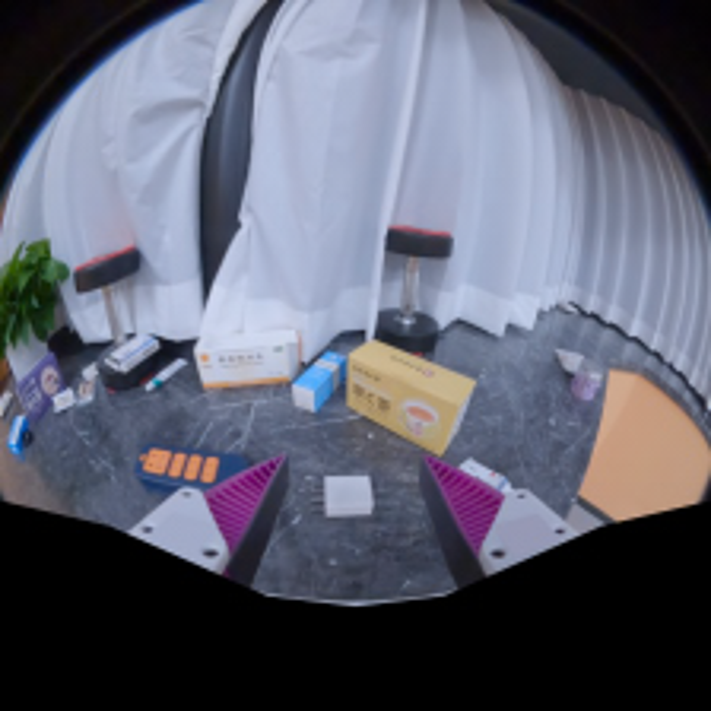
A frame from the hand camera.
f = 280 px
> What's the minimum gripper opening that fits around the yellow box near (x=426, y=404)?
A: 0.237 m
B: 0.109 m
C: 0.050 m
B
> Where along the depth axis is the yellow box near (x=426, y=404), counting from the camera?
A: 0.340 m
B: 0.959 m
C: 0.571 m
A
